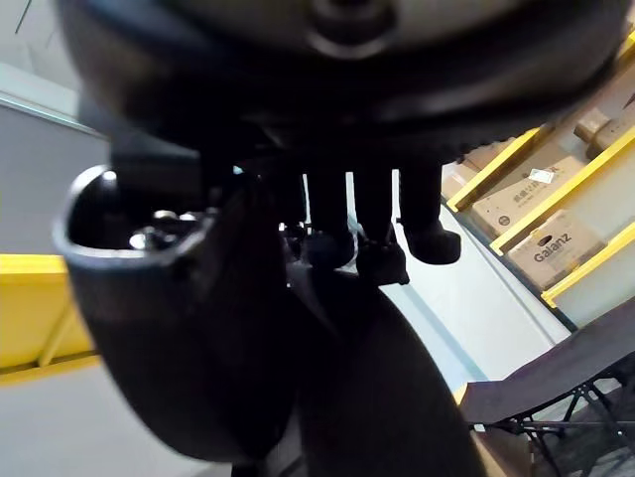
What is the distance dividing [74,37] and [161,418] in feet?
0.23

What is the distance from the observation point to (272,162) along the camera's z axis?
0.07 metres

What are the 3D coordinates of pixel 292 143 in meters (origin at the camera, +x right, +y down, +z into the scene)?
(-0.006, -0.019, 0.058)

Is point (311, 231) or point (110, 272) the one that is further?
point (311, 231)

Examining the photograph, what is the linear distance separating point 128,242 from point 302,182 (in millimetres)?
66

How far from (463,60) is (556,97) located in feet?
0.07

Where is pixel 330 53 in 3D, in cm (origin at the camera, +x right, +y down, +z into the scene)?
(0.1, -2.9, 4.6)

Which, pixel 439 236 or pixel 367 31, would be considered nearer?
pixel 367 31

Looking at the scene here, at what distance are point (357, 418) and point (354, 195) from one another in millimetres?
78

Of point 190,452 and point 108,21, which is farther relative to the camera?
point 190,452

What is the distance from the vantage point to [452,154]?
2.67 inches

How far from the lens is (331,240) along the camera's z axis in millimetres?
116

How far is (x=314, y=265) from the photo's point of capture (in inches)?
4.52

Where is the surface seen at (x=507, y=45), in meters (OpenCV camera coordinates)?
(0.027, -0.030, 0.045)

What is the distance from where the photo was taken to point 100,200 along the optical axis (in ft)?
0.18

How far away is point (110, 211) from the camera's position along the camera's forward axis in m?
0.06

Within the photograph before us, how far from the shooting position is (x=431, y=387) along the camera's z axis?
0.266 ft

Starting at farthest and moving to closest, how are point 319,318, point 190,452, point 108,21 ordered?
point 319,318
point 190,452
point 108,21

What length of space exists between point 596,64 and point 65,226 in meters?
0.10

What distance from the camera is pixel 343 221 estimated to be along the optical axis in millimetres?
117

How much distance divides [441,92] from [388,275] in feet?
0.27

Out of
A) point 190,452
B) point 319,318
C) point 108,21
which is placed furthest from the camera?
point 319,318

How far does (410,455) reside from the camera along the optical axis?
70mm
